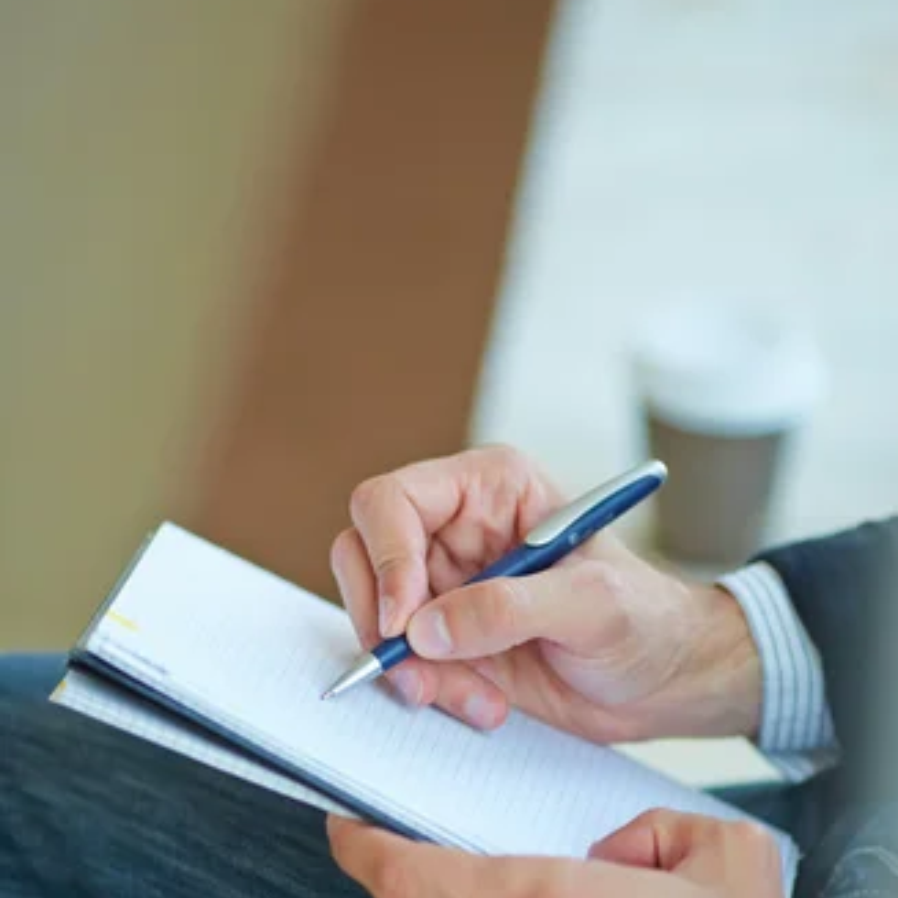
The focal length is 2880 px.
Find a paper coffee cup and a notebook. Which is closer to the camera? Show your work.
Paper coffee cup: pixel (720, 421), depth ≈ 131.8 cm
Notebook: pixel (350, 748), depth ≈ 77.9 cm
Depths: 77.9 < 131.8
Closer to the camera: notebook
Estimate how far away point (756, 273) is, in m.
1.541
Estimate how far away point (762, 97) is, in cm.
172.2
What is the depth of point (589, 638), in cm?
84.6
